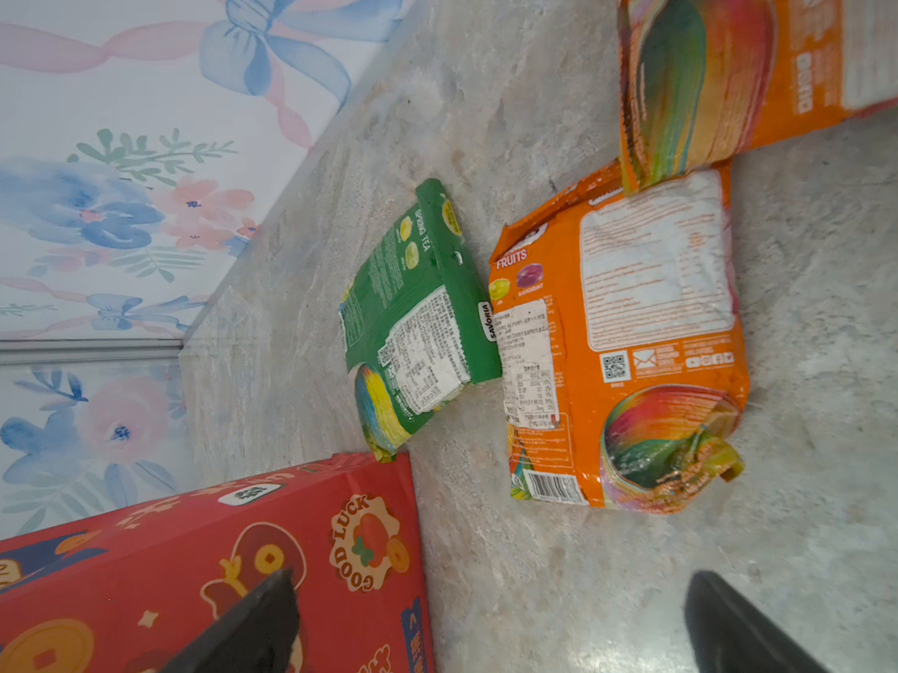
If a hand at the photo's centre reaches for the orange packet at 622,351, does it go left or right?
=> right
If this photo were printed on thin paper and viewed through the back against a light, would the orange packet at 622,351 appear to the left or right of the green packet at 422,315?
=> left
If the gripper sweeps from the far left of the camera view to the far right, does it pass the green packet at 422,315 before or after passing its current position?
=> before
